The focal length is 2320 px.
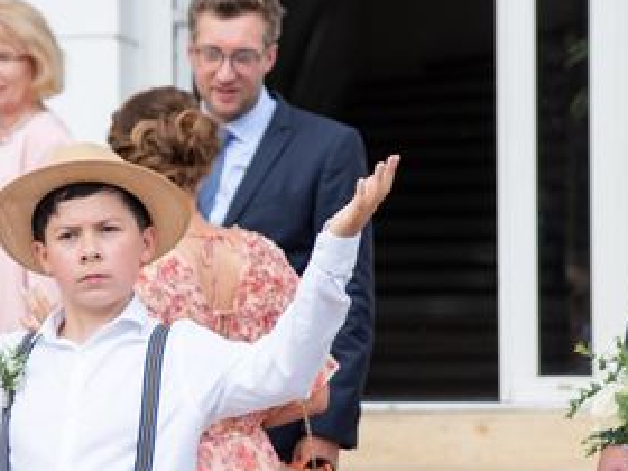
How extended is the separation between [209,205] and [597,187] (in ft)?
8.29

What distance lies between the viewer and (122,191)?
443cm

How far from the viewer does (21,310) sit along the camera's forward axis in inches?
245

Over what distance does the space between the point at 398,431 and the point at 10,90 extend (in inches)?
83.0

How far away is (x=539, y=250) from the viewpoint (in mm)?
8058

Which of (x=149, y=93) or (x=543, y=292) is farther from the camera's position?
(x=543, y=292)

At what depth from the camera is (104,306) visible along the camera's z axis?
14.2 ft

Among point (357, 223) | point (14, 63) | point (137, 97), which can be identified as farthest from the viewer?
point (14, 63)

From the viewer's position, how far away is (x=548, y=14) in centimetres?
811

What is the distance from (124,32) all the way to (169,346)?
12.1 ft

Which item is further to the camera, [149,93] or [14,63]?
[14,63]

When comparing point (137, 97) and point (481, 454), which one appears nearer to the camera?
point (137, 97)

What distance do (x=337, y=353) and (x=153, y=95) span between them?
38.0 inches

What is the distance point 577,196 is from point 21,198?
151 inches

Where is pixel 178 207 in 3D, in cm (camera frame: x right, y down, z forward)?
(-26, -5, 444)

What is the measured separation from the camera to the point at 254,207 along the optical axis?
555 cm

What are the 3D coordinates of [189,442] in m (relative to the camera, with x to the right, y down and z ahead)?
(-0.23, 0.39, 4.32)

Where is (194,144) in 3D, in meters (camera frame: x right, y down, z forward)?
(-0.25, -0.19, 4.75)

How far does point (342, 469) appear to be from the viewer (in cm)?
752

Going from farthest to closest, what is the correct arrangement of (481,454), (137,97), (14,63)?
(481,454), (14,63), (137,97)

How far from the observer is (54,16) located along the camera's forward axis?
787 centimetres

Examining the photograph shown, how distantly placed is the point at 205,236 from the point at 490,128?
796 cm

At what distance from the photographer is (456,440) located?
771cm
